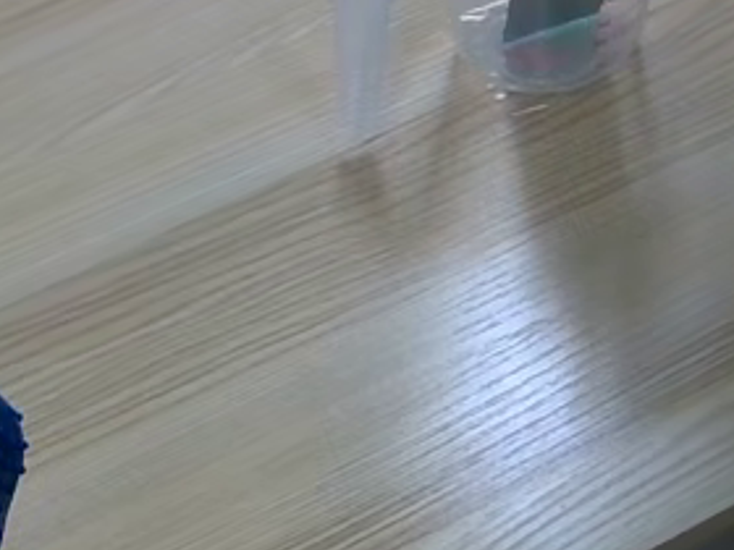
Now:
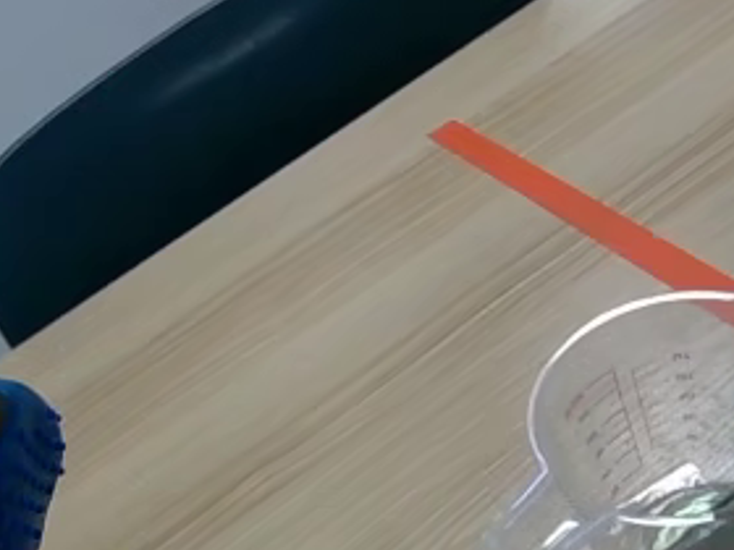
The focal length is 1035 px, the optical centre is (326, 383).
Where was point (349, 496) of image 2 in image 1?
out of view
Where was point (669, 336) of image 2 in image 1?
out of view
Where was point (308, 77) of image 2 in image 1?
out of view
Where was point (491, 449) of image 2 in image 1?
out of view
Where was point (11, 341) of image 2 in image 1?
out of view
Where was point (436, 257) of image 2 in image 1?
out of view
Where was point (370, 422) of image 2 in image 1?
out of view
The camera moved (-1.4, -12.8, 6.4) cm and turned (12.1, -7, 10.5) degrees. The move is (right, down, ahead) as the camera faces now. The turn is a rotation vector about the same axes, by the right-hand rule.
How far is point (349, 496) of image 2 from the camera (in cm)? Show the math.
Match in image 1: out of view, so can't triangulate
Depth: about 45.2 cm
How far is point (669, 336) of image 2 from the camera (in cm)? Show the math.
Match in image 1: out of view, so can't triangulate
Depth: about 34.8 cm
